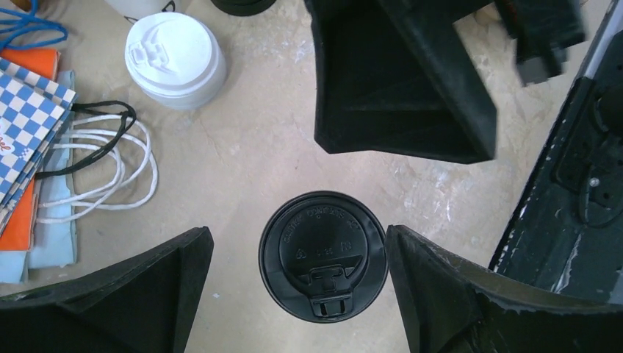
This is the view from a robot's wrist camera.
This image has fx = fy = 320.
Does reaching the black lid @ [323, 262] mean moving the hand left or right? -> right
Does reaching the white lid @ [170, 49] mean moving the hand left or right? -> left
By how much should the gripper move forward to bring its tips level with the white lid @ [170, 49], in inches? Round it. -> 9
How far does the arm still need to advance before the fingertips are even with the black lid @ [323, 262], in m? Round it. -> 0.02
